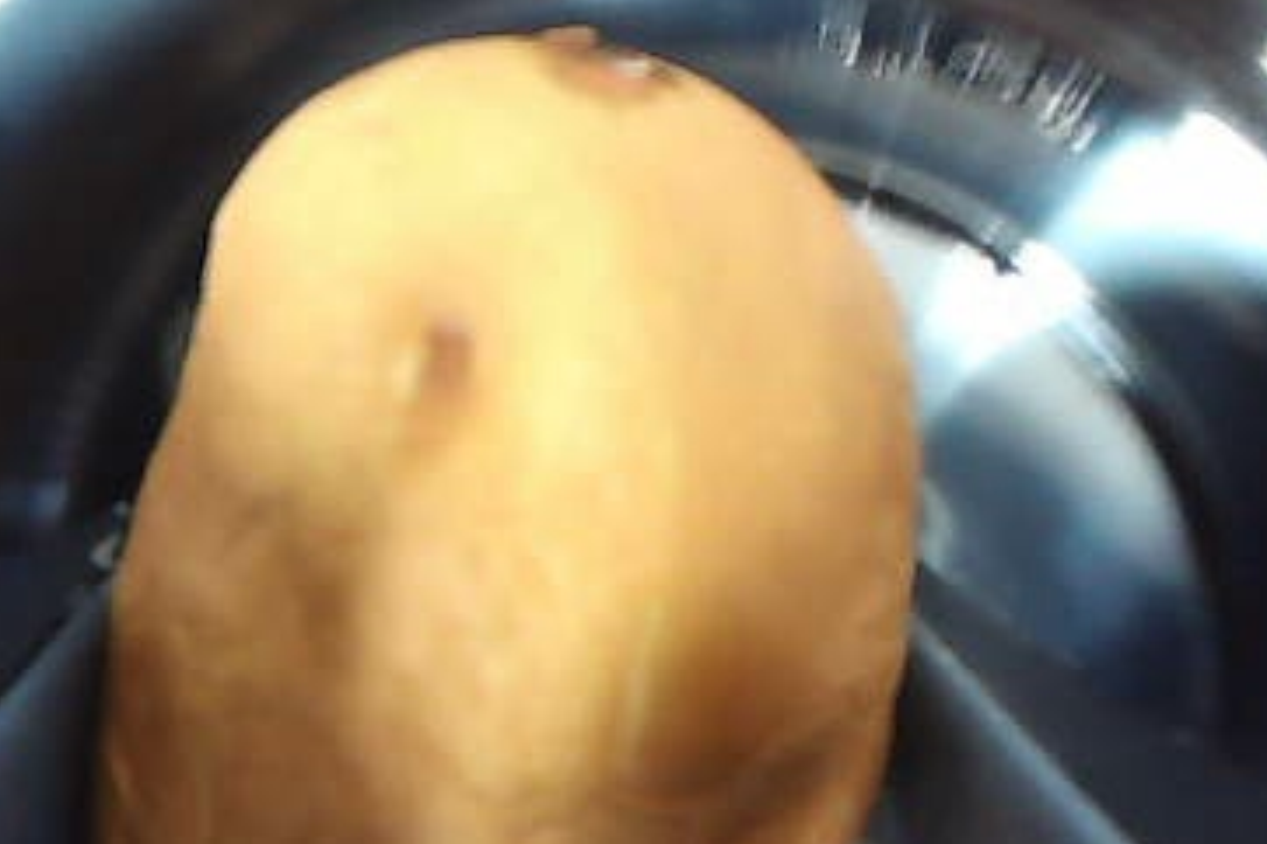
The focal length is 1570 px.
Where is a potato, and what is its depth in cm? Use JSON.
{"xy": [519, 572], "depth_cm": 8.4}
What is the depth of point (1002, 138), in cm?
21.8
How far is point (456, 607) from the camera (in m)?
0.08
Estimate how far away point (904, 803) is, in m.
0.11
